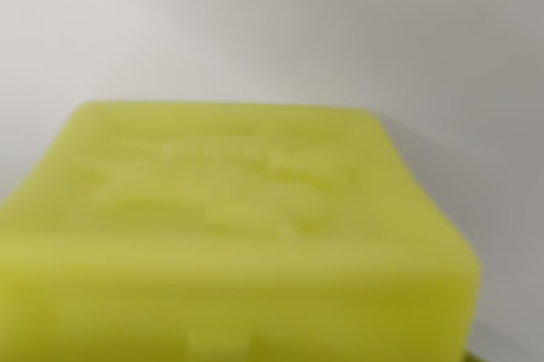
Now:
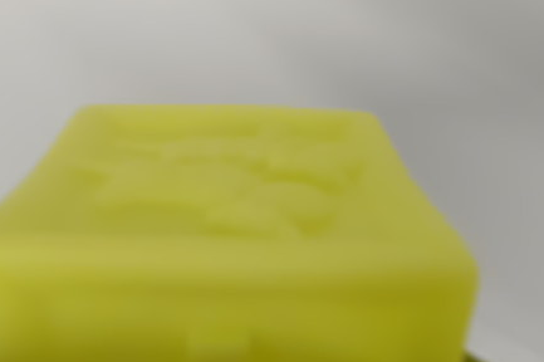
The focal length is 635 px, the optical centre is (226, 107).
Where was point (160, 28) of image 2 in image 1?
hidden
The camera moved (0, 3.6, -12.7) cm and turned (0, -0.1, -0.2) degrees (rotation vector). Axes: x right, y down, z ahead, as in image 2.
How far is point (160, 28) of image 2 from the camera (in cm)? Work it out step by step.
In image 1: hidden, so can't triangulate
Estimated depth ~ 24.4 cm
